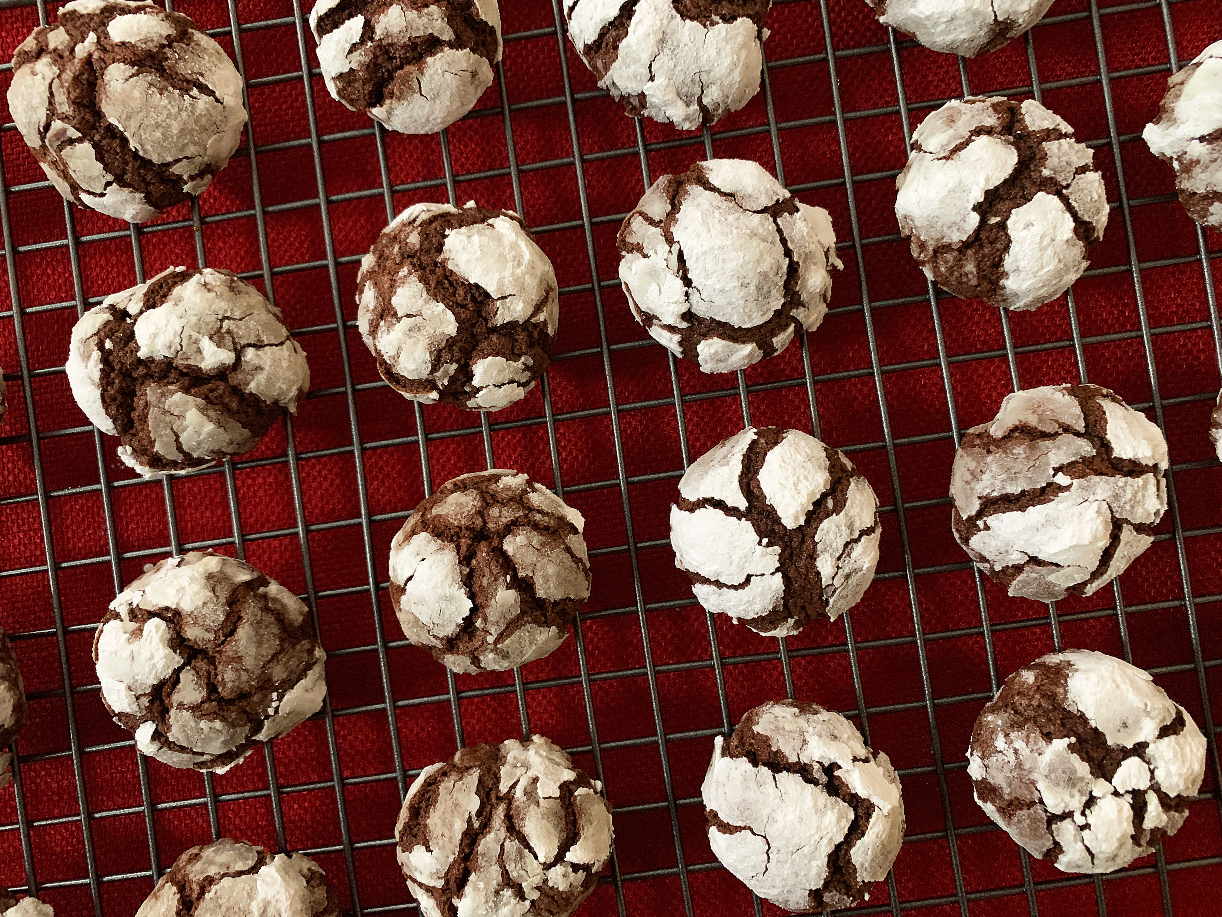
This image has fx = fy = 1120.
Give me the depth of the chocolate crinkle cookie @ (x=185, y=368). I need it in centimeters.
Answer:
22.0 centimeters
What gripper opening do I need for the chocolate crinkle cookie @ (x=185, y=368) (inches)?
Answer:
1.9 inches
